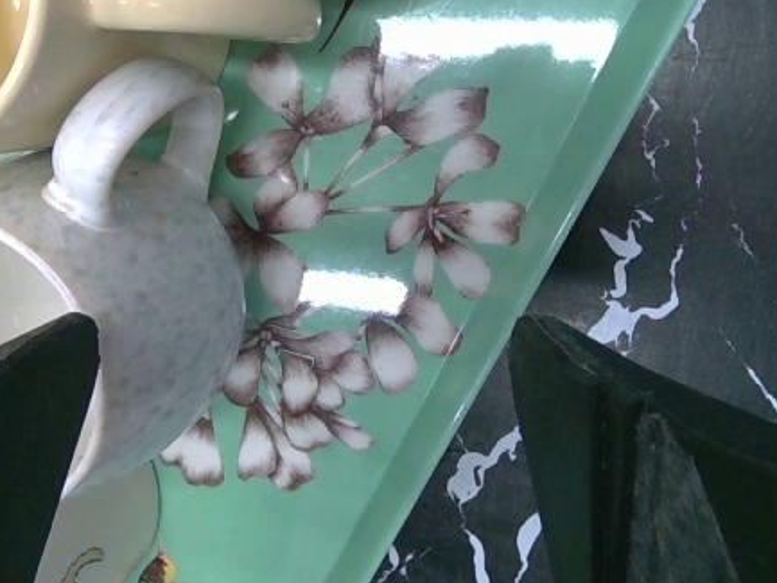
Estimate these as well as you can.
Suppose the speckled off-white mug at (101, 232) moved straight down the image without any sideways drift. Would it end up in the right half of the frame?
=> no
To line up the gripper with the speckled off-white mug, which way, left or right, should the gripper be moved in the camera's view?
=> left
